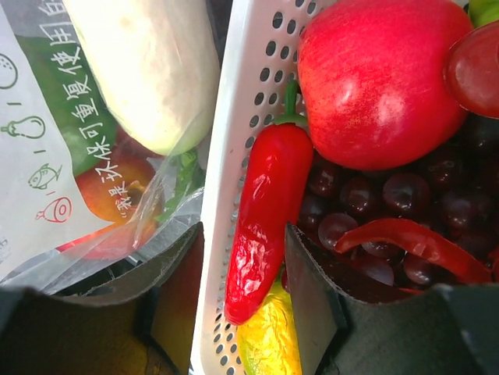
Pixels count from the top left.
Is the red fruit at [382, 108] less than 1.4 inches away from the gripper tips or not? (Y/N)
N
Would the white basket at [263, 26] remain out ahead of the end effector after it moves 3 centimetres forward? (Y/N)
Y
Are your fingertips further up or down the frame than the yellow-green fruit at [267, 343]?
up
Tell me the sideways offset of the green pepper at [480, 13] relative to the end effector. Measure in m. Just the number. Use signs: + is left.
-0.088
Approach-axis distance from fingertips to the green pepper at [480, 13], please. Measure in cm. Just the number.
3.9
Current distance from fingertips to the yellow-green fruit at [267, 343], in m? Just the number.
0.106
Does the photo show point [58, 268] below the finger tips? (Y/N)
Y
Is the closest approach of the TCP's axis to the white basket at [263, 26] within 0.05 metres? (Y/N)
N
